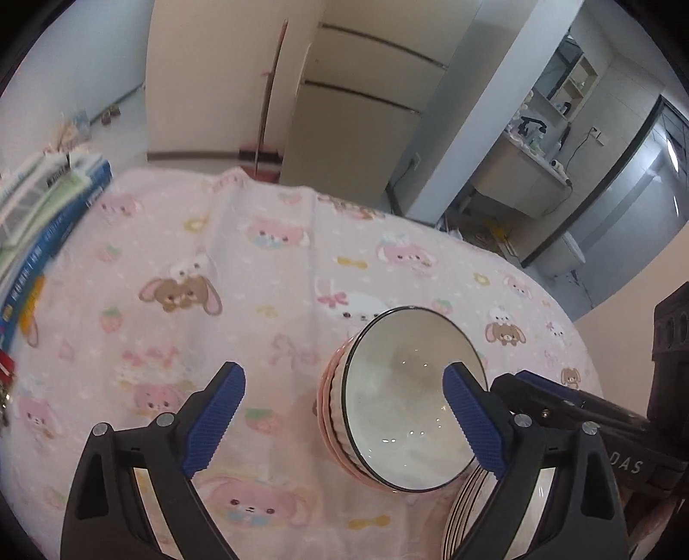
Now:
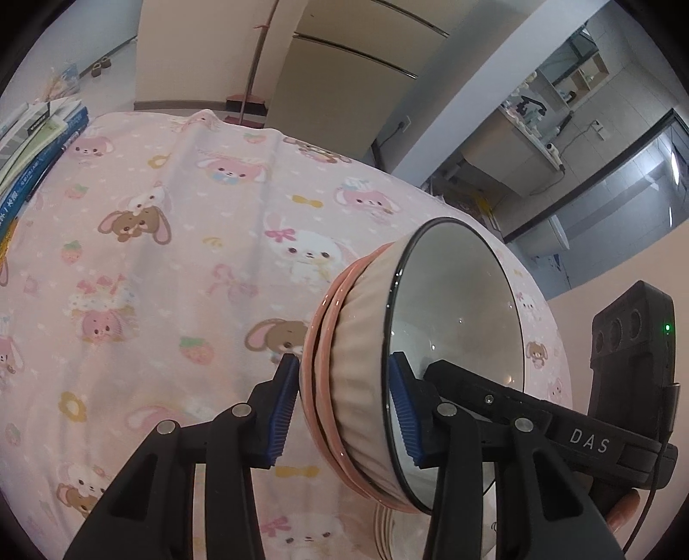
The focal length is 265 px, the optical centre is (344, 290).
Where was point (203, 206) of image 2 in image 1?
[250, 273]
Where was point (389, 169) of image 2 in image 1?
[403, 208]
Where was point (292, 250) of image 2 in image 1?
[346, 315]
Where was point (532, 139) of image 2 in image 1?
[538, 159]
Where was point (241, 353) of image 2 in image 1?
[310, 421]
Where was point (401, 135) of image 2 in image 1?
[412, 173]
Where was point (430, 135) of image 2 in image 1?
[441, 170]
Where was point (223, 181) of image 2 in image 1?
[267, 246]
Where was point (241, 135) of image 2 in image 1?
[275, 195]
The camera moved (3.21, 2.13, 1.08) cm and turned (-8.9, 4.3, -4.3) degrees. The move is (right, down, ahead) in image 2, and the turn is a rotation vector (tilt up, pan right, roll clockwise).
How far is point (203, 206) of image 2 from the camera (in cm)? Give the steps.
Match in image 1: (250, 273)
Lens distortion: too large to triangulate
Estimated depth ~ 22.7 cm
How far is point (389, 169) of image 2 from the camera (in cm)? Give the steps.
Match in image 1: (403, 208)
Lens distortion: too large to triangulate
Estimated depth ~ 146.0 cm
